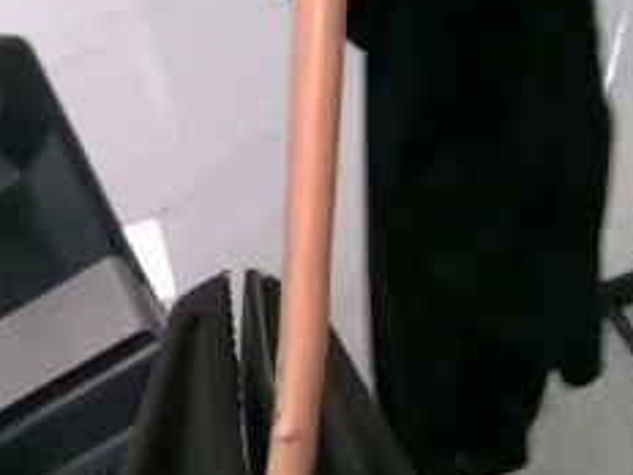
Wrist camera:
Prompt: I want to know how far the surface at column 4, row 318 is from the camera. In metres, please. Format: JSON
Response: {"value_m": 0.433}

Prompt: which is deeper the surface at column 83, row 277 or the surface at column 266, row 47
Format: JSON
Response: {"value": "surface at column 266, row 47"}

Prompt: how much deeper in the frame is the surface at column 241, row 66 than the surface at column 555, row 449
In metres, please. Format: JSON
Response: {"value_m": 0.428}

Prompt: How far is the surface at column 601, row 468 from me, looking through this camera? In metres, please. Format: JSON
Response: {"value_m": 1.140}

